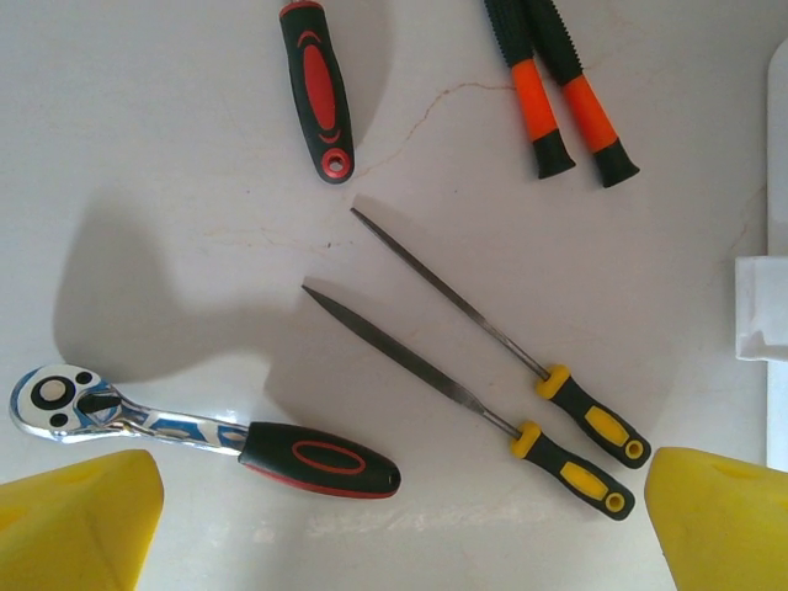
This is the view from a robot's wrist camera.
**Question:** In the horizontal range covered by the ratchet at x=185, y=437 and the red-and-black handle at x=318, y=86, is the ratchet at x=185, y=437 at the left or right end?
**Answer:** left

**Question:** Does nudging the ratchet at x=185, y=437 toward the left edge of the picture mean closing in on the red-and-black handle at x=318, y=86 sideways?
**Answer:** no

